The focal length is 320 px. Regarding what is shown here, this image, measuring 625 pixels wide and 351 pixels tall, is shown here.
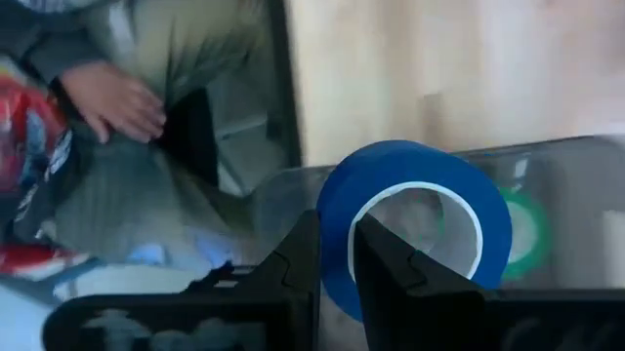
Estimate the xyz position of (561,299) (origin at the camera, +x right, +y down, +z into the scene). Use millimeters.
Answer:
(27, 14, 34)

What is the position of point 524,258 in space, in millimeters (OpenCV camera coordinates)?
(140, 56, 206)

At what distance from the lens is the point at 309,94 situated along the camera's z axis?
264 mm

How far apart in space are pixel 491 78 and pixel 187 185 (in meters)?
0.502

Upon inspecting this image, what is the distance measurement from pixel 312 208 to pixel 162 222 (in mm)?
389

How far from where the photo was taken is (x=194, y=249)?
0.548m

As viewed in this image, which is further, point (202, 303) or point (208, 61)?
point (208, 61)

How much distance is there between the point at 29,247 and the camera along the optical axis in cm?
61.4

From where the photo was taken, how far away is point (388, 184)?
105 millimetres

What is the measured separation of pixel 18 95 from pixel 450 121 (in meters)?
0.585

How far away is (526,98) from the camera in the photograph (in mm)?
213

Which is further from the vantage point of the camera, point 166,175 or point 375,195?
point 166,175

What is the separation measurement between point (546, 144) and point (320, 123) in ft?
0.528

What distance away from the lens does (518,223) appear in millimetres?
206

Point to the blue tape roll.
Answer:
(415, 229)

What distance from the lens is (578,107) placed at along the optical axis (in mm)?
205

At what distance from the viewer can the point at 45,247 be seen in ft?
2.054

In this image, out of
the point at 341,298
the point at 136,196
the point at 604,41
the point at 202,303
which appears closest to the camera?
the point at 202,303
